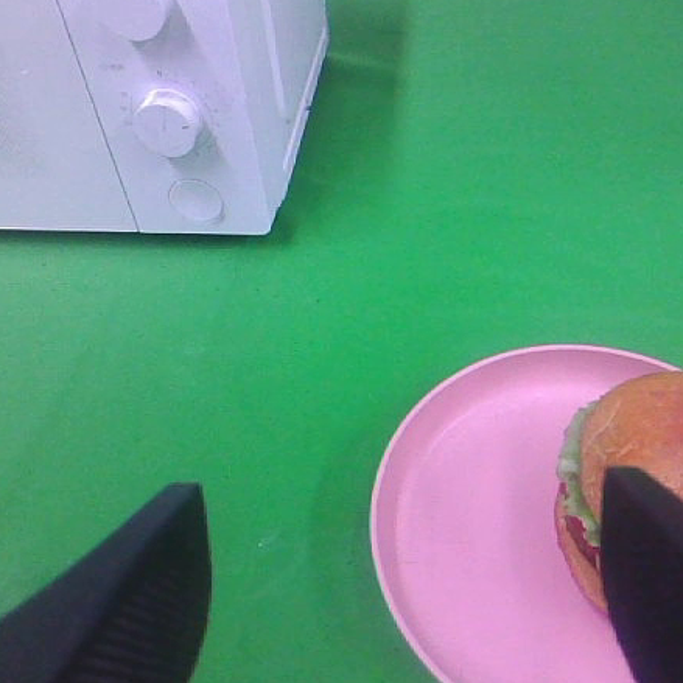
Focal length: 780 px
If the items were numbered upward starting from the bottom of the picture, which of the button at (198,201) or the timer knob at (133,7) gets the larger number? The timer knob.
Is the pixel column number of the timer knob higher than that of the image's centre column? No.
